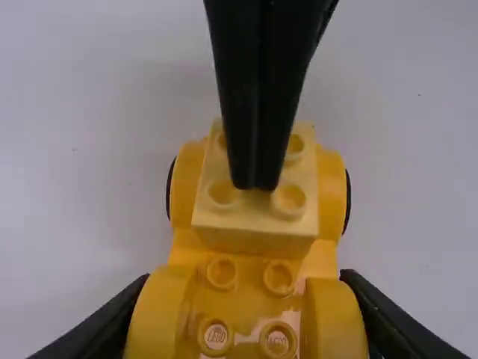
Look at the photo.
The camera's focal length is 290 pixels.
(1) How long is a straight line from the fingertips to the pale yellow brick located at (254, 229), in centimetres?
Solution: 3.2 centimetres
